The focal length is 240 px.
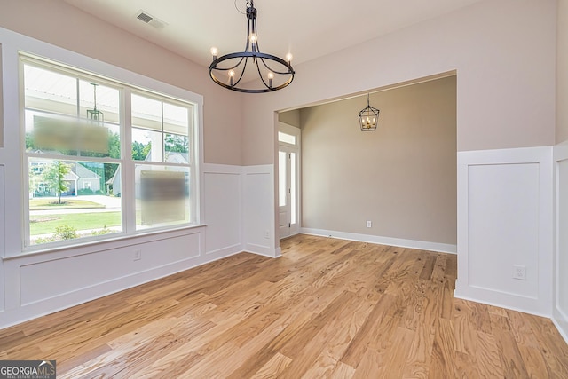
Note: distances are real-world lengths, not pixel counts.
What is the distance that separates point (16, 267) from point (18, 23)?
2209 millimetres

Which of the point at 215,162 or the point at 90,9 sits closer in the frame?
the point at 90,9

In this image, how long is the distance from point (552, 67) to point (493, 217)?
56.8 inches

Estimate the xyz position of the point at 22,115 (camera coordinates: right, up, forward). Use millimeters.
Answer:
(-2456, 692, 2229)

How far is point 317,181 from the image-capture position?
5699 mm

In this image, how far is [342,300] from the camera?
8.25ft

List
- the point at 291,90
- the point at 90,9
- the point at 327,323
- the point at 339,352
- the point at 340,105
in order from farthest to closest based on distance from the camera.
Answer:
1. the point at 340,105
2. the point at 291,90
3. the point at 90,9
4. the point at 327,323
5. the point at 339,352

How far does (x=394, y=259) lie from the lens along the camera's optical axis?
151 inches

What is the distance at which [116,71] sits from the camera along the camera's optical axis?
2.78 metres

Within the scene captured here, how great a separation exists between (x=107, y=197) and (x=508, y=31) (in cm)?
461

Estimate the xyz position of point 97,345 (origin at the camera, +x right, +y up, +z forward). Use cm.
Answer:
(-144, -121, 183)

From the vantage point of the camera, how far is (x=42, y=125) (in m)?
2.37

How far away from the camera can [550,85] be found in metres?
2.15

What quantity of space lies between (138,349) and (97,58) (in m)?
2.96

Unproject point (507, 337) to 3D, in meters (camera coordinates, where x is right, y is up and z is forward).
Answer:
(1.77, -1.17, 1.88)

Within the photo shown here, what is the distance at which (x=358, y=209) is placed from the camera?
512 centimetres

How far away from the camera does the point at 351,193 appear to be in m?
5.20

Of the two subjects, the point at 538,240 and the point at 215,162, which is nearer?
the point at 538,240

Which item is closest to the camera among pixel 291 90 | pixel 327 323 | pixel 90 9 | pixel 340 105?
pixel 327 323

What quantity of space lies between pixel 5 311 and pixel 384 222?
5.24 metres

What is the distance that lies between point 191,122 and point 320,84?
6.77ft

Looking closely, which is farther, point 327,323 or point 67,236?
point 67,236

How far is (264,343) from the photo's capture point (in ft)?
6.06
